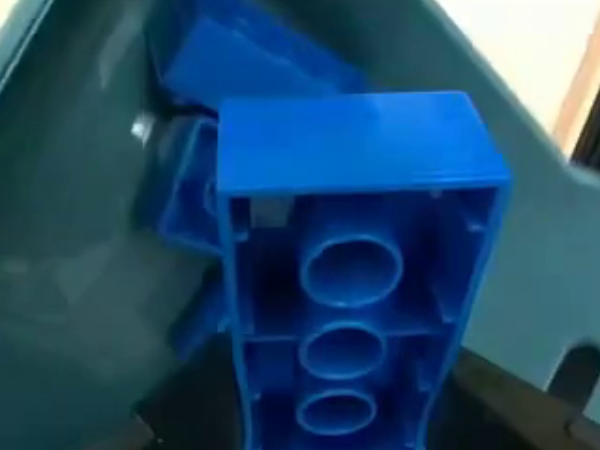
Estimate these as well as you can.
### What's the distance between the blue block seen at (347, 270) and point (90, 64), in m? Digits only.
0.114

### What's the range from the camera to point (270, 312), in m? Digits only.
0.080

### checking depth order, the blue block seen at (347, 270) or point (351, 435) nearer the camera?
blue block seen at (347, 270)

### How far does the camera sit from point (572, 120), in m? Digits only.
0.284

